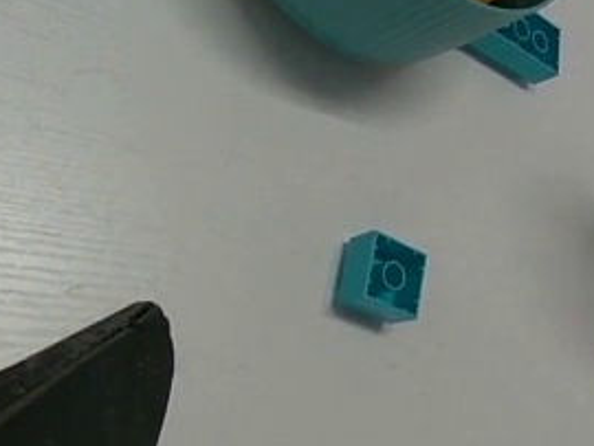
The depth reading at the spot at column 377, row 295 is 38.3 cm.
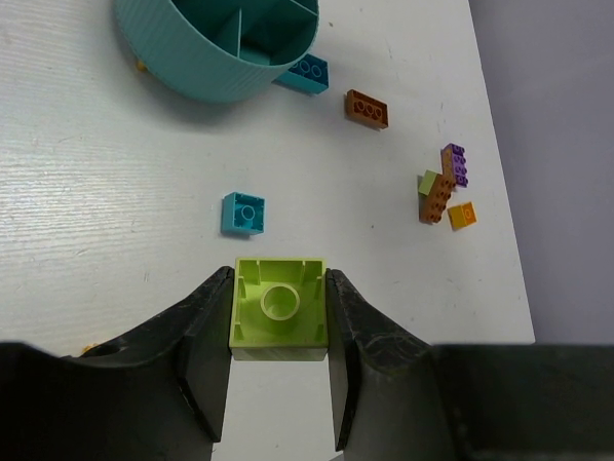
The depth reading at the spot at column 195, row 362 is 8.6 cm.
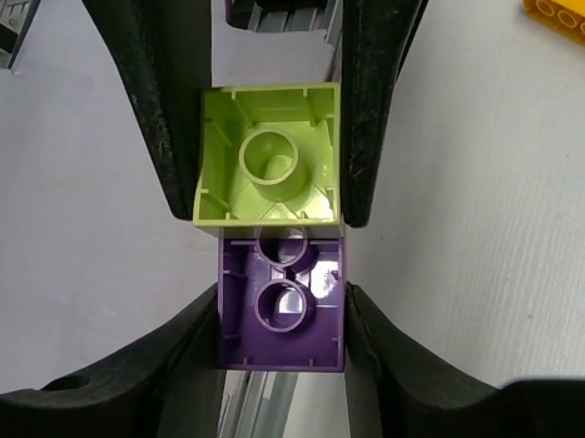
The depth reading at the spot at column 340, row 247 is 12.2 cm.
